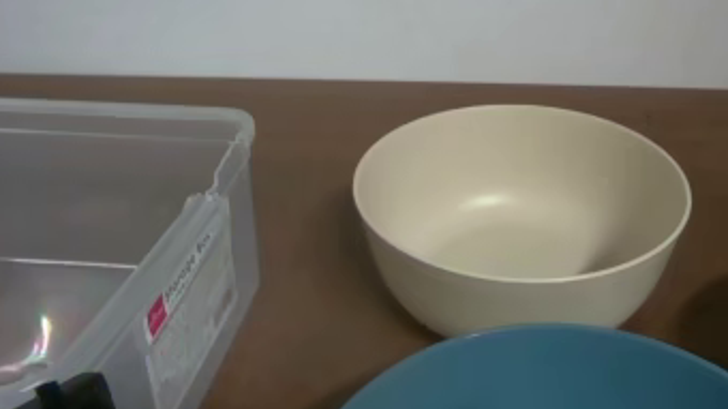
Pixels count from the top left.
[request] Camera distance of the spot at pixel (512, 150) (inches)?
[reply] 16.7 in
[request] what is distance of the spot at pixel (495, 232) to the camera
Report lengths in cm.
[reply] 42.2 cm
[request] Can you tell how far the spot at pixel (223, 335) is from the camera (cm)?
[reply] 34.8 cm
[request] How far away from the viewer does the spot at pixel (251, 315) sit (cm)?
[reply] 38.0 cm
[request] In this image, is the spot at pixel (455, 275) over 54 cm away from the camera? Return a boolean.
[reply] False
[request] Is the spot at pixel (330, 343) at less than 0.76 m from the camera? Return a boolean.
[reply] True
